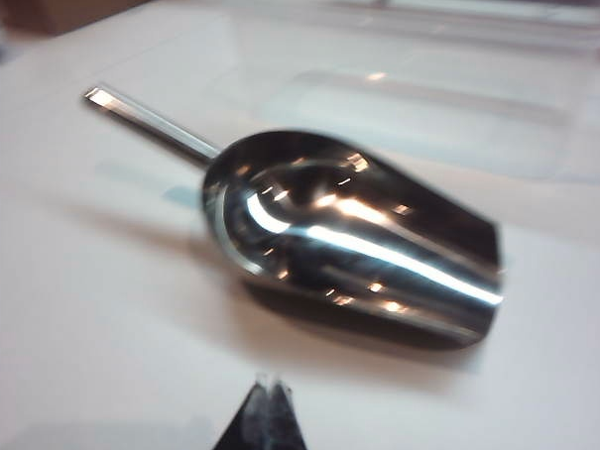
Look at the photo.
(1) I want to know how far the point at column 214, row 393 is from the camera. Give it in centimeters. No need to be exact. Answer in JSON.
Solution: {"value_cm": 21}
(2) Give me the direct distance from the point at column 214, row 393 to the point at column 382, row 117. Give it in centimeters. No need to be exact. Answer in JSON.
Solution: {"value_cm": 28}
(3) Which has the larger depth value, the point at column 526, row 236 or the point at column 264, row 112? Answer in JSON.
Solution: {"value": "point at column 264, row 112"}
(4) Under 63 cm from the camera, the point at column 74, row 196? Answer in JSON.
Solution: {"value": true}
